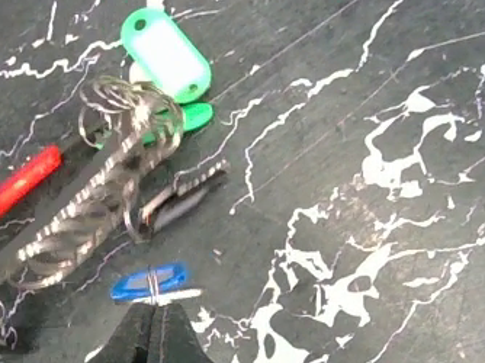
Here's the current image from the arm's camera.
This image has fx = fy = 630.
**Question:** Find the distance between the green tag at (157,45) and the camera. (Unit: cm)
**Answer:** Approximately 25.2 centimeters.

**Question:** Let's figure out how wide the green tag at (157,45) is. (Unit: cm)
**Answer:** Around 2.0 centimeters, I'd say.

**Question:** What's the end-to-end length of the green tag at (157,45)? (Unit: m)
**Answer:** About 0.044 meters.

